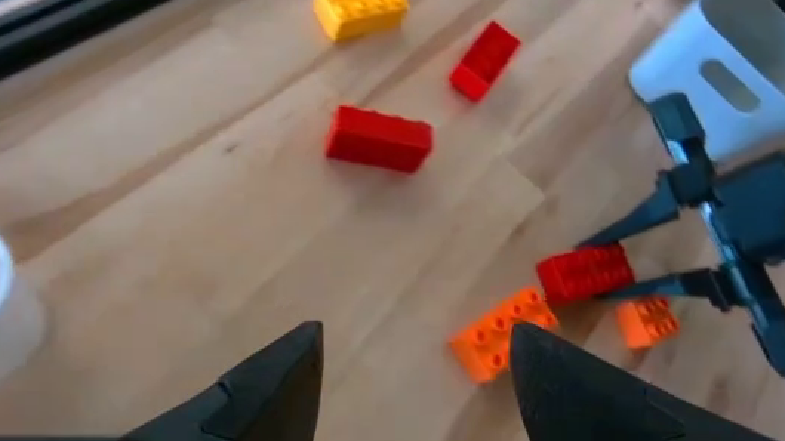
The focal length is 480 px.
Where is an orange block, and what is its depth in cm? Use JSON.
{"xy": [482, 342], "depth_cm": 28.1}
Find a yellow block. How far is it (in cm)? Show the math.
Position in the image: (372, 15)
Opposite edges: (319, 17), (403, 17)
Apparent size = 403 - 319 = 84 px
Actual size: about 6.4 cm
Depth = focal length * actual size / apparent size = 480 * 6.4 / 84 = 36.6 cm
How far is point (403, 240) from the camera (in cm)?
31.0
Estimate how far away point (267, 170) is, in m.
0.296
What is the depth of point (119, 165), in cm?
26.9
